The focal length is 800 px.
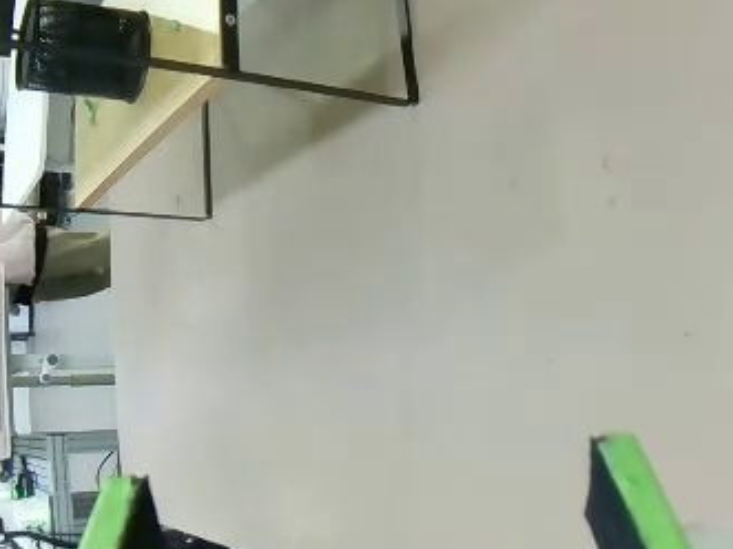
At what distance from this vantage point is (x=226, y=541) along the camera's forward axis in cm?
87.9

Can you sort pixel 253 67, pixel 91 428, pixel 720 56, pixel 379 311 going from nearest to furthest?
pixel 720 56, pixel 379 311, pixel 253 67, pixel 91 428

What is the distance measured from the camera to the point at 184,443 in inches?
38.72

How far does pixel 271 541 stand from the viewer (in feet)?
2.584

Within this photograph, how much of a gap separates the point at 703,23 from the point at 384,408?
0.378 m

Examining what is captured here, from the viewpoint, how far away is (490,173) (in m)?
0.529

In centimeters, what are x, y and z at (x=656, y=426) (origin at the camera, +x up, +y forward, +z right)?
(-8.5, 41.6, 16.0)

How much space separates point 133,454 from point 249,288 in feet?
1.552

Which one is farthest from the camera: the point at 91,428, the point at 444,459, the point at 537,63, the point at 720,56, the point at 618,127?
the point at 91,428

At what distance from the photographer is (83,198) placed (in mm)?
793

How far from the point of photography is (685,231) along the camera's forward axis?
1.321 feet

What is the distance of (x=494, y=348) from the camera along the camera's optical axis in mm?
526

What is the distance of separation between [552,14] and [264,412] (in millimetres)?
494

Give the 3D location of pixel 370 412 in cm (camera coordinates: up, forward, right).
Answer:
(-11.3, 64.3, 0.4)

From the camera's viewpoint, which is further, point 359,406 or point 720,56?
point 359,406

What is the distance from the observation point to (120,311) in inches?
47.59

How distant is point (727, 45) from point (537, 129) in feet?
0.476

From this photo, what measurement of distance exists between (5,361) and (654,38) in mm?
2298

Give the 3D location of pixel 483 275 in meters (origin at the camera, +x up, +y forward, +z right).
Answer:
(-0.001, 0.534, 0.079)

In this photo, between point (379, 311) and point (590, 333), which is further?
point (379, 311)

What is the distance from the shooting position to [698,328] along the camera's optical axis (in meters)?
0.396

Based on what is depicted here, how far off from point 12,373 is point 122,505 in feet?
8.405

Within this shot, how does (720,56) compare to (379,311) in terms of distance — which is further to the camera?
(379,311)
